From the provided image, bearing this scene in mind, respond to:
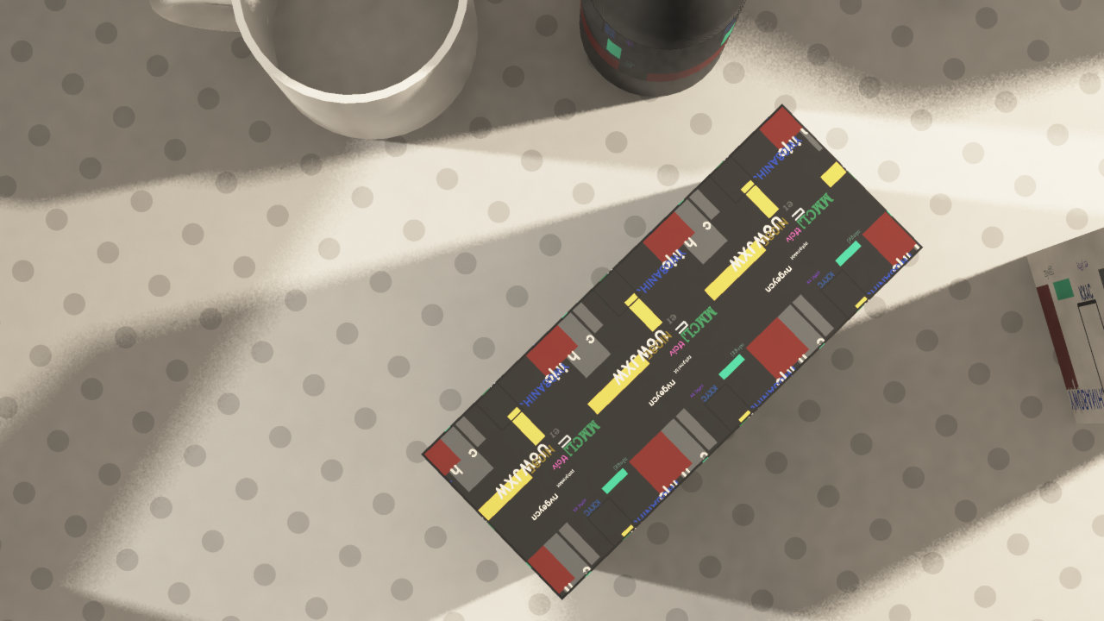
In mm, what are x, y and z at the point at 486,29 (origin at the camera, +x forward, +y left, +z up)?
(912, 26, 113)

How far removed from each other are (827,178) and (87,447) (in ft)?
1.138

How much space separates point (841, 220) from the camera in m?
0.708

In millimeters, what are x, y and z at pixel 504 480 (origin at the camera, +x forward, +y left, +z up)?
(704, 15, -53)

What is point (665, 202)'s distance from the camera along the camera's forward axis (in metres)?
0.908

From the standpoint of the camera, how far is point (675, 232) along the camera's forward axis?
708 mm

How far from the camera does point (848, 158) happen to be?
0.909 meters

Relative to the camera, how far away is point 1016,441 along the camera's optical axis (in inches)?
35.56

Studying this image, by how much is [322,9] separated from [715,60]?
0.159 m

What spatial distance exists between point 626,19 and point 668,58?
4.8cm

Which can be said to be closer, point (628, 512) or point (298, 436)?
point (628, 512)

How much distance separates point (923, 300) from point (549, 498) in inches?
10.18

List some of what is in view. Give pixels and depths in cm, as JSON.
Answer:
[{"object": "box", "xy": [672, 351], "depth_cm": 70.6}]

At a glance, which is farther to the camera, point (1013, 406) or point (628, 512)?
point (1013, 406)

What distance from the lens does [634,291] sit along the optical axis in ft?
2.320

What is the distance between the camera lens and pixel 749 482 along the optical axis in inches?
35.53

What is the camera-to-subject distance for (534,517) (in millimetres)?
704

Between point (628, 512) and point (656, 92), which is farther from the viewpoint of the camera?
point (656, 92)
